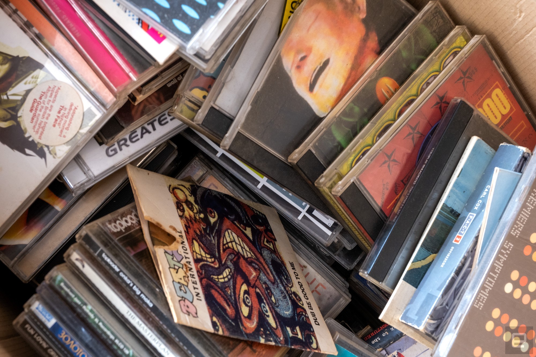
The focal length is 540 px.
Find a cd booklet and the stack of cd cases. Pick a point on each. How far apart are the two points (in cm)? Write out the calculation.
Cd booklet: pixel (226, 265), depth ≈ 31.1 cm
Stack of cd cases: pixel (287, 206), depth ≈ 38.7 cm
Offset in the image plane ≈ 4.8 cm
Depth offset = 38.7 - 31.1 = 7.6 cm
Straight-line distance = √(offset in the image plane² + depth offset²) = √(4.8² + 7.6²) = 9.0 cm
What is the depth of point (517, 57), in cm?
36.9
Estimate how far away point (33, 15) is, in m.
0.31
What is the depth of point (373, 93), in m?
0.35
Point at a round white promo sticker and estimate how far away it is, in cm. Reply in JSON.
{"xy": [53, 112], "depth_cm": 32.0}
